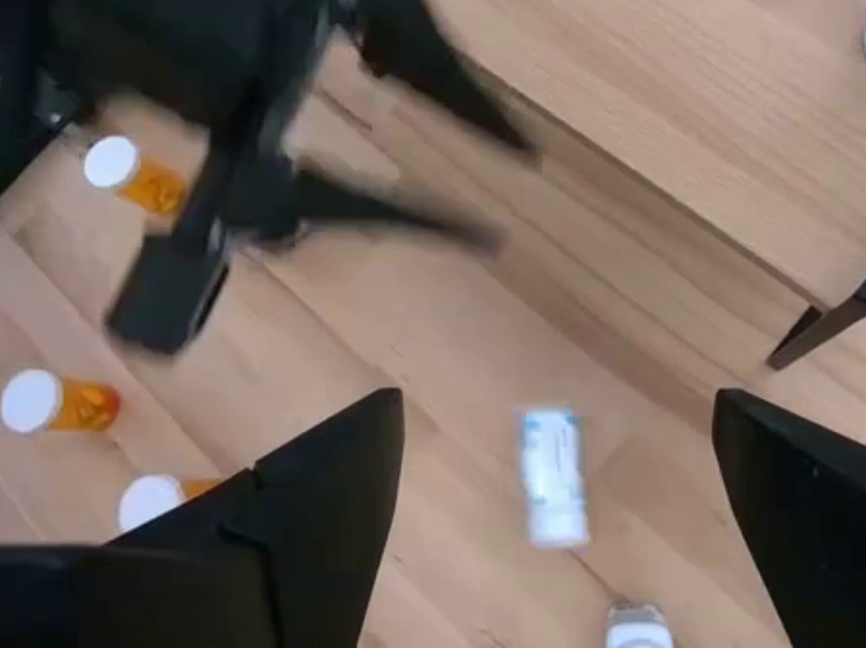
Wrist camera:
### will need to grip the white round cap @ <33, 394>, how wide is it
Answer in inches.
1.8

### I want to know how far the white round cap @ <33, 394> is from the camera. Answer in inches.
17.7

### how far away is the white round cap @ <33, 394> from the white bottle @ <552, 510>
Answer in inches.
14.9

